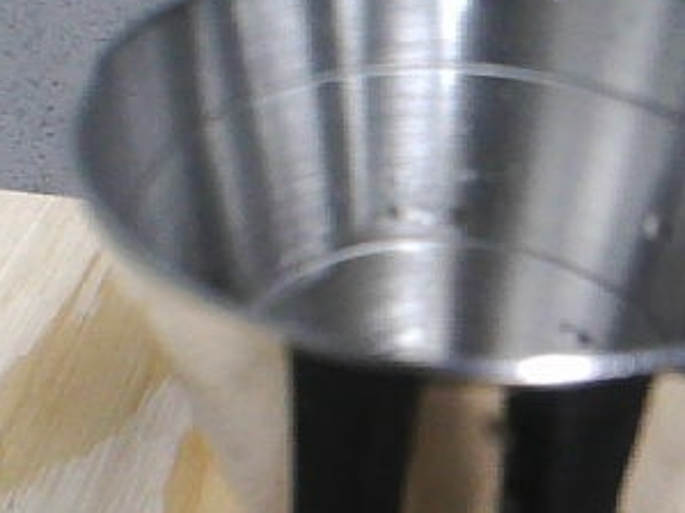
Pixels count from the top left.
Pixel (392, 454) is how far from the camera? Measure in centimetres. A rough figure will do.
7

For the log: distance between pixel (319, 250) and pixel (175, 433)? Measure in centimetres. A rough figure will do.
14

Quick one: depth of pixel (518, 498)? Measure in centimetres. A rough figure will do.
7

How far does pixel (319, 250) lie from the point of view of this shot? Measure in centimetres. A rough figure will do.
12

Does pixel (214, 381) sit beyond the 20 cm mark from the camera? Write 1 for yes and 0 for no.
0

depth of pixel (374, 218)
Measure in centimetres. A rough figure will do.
12

